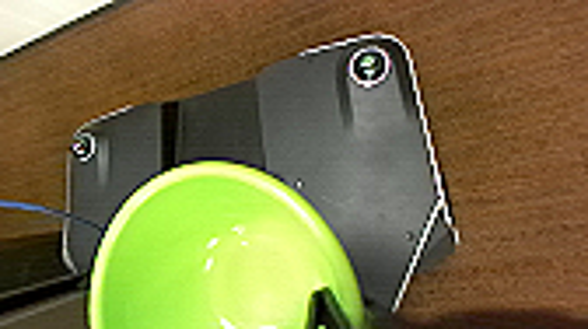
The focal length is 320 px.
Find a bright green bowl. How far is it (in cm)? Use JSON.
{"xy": [218, 253], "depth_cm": 17.1}
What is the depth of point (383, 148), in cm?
41.8
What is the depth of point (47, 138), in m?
0.931
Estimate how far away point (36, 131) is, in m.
0.952
